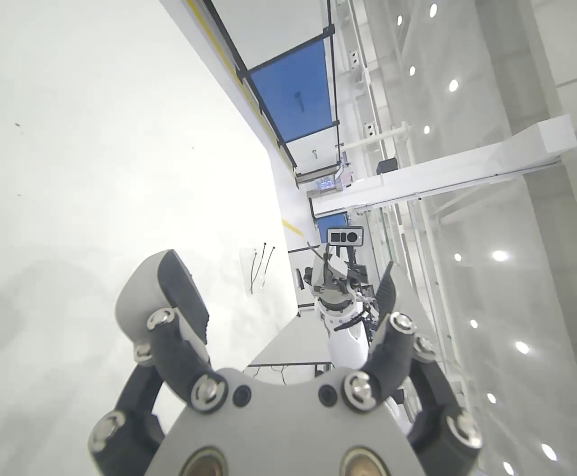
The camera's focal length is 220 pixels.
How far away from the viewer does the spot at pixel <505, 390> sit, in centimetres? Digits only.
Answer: 293.0
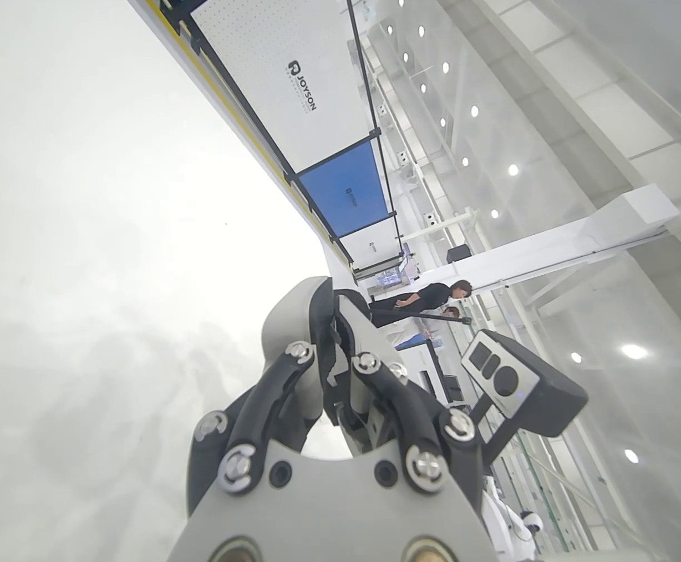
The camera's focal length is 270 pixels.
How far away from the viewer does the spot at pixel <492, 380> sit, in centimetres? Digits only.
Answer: 15.8
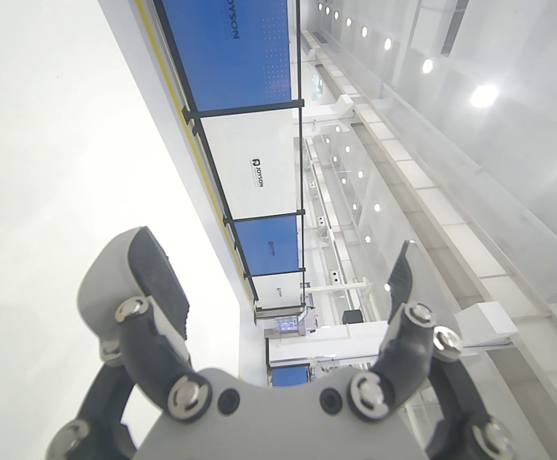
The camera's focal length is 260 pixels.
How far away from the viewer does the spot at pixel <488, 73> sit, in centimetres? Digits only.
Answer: 375.7
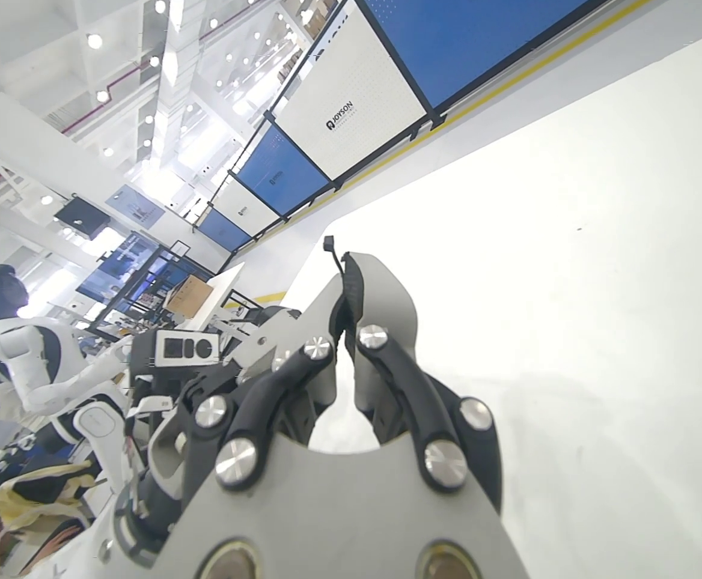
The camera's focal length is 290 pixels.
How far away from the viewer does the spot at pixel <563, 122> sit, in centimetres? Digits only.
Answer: 31.5
